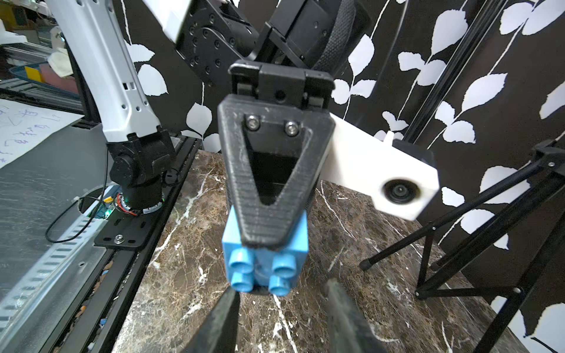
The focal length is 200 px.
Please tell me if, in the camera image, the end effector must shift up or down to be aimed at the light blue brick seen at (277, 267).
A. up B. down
A
